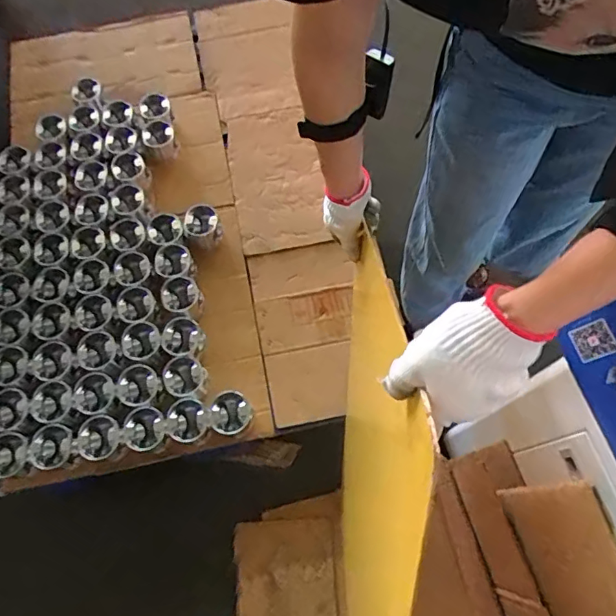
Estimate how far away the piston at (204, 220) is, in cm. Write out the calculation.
Edge pixels: (182, 223), (220, 223)
Actual size ≈ 8.4 cm
Size in the image = 220 − 182 = 38 px
Focal length ≈ 510 px
Depth = focal length × actual size / size in the image = 510 × 8.4 / 38 = 112.7 cm
